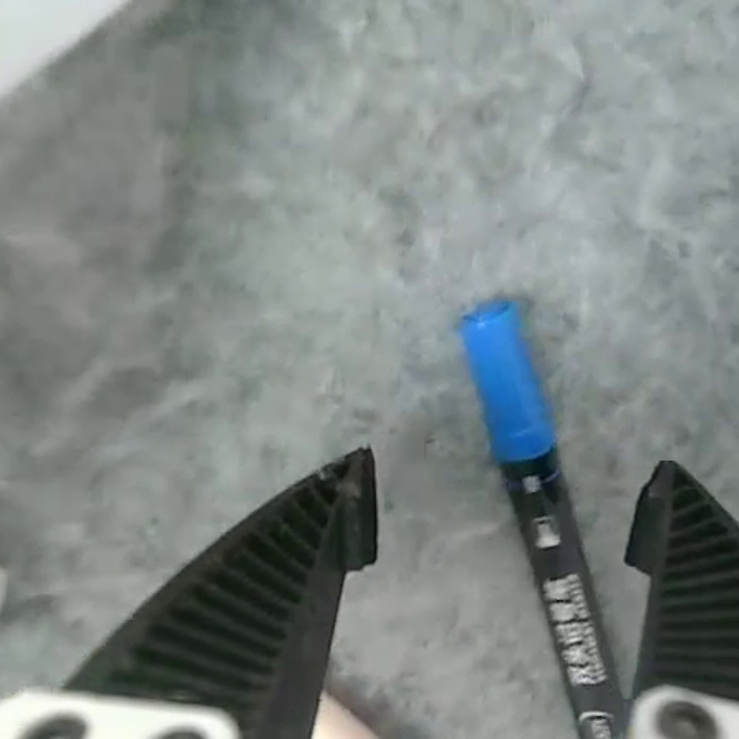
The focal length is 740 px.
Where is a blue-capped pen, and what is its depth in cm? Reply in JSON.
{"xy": [506, 373], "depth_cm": 12.7}
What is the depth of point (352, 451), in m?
0.13
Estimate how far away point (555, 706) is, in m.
0.15
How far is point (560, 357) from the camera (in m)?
0.13
